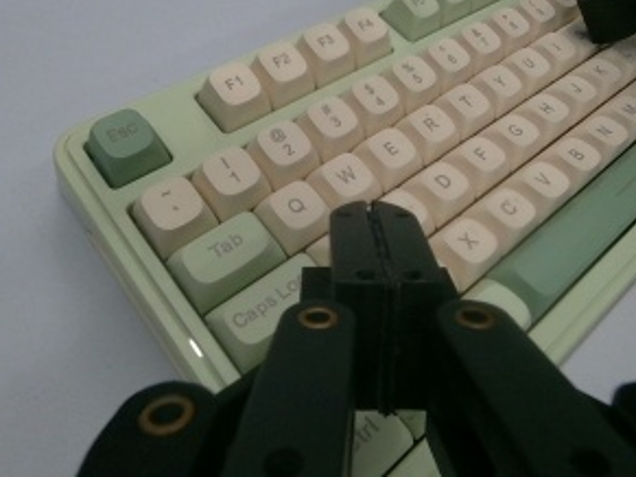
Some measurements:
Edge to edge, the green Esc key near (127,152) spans 18 mm.
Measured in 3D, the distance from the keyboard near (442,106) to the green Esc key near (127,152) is 104 mm.
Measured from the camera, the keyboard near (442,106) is 166 mm away.
